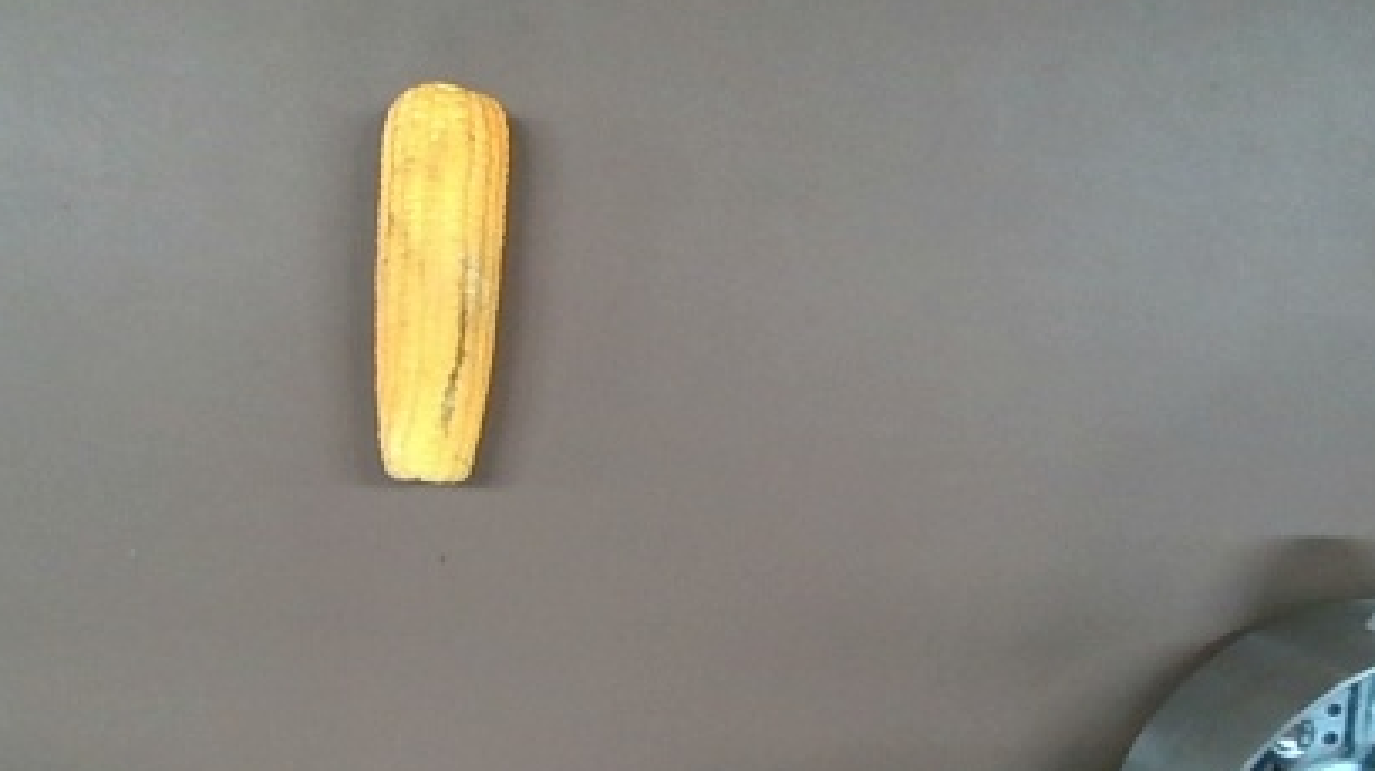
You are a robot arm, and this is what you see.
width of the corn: 5 centimeters
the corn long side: 15 centimeters
